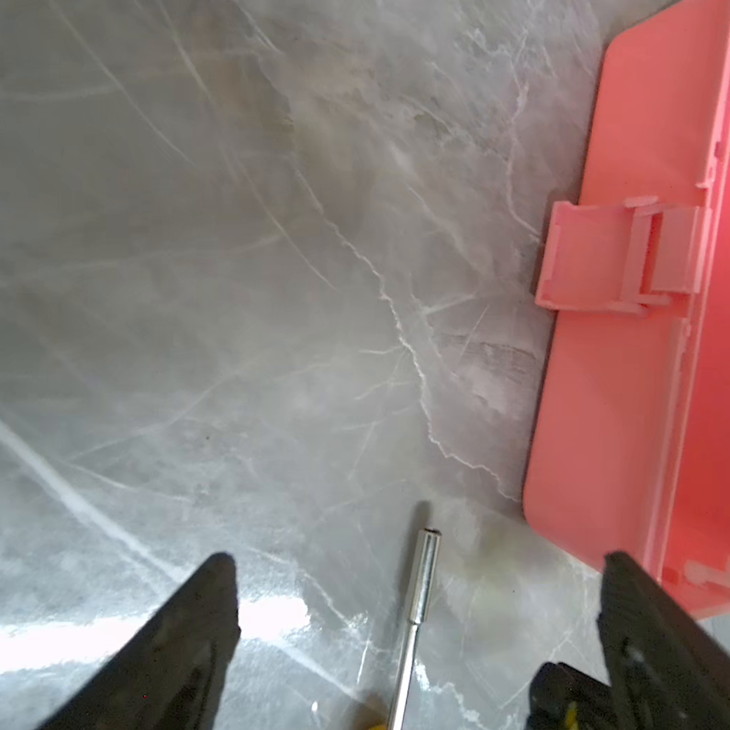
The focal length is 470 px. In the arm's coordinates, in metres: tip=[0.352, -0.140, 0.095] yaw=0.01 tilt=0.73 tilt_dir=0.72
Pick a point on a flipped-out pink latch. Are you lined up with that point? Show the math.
Flipped-out pink latch: pixel (624, 254)
Where the gripper would land if lowered vertically: (273, 470)
Gap right in the image ≈ 0.140 m
Gap up in the image ≈ 0.074 m
Image right, in the arm's axes = (cos(yaw), sin(yaw)) = (cos(0.01), sin(0.01)) = (1.000, 0.010)
Image up, in the arm's axes = (-sin(yaw), cos(yaw)) = (-0.010, 1.000)
Move = gap right × image right + gap up × image up = 0.140 × (1.000, 0.010) + 0.074 × (-0.010, 1.000) = (0.139, 0.075) m
New position = tip + move = (0.352, -0.140) + (0.139, 0.075) = (0.491, -0.065) m
Distance to move = √(0.139² + 0.075²) = 0.158 m
Lined up (within 0.02 m)? 0.158 ≥ 0.02, so no
